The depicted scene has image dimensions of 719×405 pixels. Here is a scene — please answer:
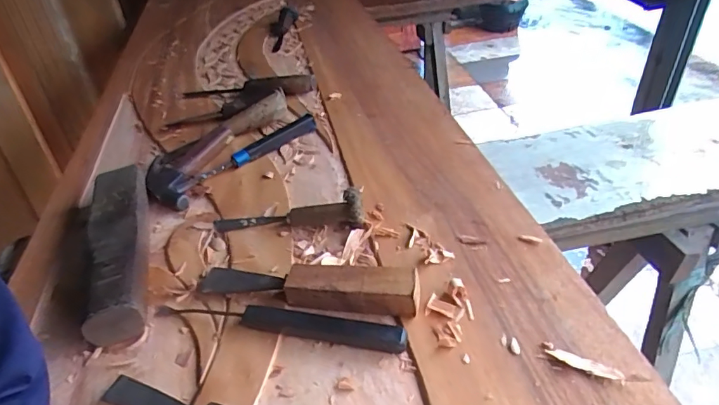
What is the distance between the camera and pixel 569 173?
2.026 feet

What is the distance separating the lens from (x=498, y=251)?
1.626 ft

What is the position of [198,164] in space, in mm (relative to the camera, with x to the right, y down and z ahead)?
(-221, -53, 633)

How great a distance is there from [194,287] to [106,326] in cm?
8.9

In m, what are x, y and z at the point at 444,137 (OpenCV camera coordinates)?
(0.122, -0.093, 0.661)

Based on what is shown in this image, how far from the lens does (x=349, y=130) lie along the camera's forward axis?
708 millimetres

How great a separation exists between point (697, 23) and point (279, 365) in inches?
52.85

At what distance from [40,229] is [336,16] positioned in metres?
0.777

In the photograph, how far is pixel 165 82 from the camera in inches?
34.10

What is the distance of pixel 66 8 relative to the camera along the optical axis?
1.280 meters

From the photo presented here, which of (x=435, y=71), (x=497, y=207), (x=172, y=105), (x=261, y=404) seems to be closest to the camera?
(x=261, y=404)

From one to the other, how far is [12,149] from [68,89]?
0.756 ft

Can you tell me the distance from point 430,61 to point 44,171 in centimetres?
118.3

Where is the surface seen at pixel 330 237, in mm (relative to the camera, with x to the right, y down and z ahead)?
(-33, 40, 536)

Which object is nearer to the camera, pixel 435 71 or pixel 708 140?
pixel 708 140

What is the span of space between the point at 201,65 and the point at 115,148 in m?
0.297

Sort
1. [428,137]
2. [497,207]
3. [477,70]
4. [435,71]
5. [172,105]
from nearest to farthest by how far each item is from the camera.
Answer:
[497,207] < [428,137] < [172,105] < [435,71] < [477,70]

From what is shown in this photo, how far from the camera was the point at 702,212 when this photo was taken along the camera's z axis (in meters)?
0.632

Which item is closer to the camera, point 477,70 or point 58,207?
point 58,207

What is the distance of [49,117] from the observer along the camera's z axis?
1.392m

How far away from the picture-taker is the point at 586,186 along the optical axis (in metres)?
0.591

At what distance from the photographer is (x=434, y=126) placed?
69.3cm

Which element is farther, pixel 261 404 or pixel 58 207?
pixel 58 207
